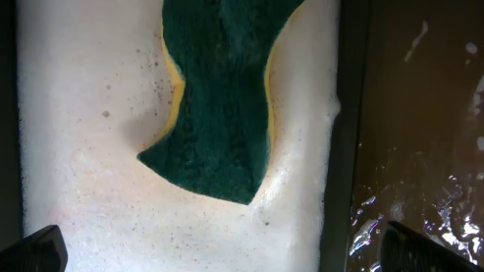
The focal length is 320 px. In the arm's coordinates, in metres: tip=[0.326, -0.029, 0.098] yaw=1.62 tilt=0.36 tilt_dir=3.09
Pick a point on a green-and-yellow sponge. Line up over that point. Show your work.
Green-and-yellow sponge: pixel (219, 79)
Where the gripper would land: (217, 180)
Error right in the picture ≈ 0.001 m
Error up in the picture ≈ 0.052 m
Picture right, in the arm's axes = (cos(yaw), sin(yaw)) = (cos(1.62), sin(1.62)) = (-0.049, 0.999)
Picture up, in the arm's axes = (-sin(yaw), cos(yaw)) = (-0.999, -0.049)
Move = error right × picture right + error up × picture up = 0.001 × (-0.049, 0.999) + 0.052 × (-0.999, -0.049) = (-0.052, -0.002) m
Goal = tip + move = (0.326, -0.029) + (-0.052, -0.002) = (0.274, -0.031) m
Distance to move = √((-0.052)² + (-0.002)²) = 0.052 m
Lined up to begin with (within 0.02 m)? 0.052 ≥ 0.02, so no
